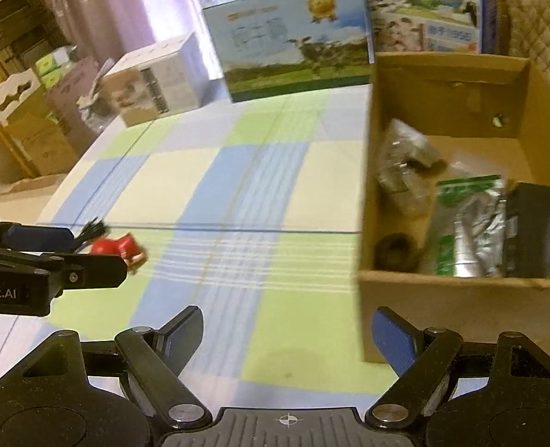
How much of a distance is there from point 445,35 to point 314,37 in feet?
0.738

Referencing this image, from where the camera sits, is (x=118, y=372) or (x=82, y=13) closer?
(x=118, y=372)

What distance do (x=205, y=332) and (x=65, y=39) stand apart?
2121 mm

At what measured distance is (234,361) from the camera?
0.304 metres

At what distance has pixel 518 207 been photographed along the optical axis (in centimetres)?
23.6

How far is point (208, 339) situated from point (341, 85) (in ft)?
1.643

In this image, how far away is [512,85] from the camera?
354 millimetres

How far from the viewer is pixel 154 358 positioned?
0.255 feet

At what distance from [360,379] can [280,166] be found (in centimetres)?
31.3

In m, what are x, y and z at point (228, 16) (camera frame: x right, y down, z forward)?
(-0.083, -0.357, 0.523)

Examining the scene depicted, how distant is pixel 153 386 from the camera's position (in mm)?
66

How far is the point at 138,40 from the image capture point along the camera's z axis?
1.540 meters

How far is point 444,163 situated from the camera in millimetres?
412

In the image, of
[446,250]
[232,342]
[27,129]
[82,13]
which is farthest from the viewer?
[82,13]

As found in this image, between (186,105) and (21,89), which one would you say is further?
(21,89)

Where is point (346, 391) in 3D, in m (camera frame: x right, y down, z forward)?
(0.058, 0.139, 0.260)

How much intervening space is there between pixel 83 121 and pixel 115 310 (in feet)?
3.484

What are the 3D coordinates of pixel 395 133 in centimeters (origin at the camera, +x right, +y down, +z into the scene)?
(14.0, -10.5, 38.2)

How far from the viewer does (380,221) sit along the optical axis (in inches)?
14.24

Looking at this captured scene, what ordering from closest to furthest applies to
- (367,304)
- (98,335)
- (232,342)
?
(367,304) → (232,342) → (98,335)

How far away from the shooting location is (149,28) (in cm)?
148.6

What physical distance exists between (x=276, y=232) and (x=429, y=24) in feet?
1.429

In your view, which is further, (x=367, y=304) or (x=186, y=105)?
(x=186, y=105)
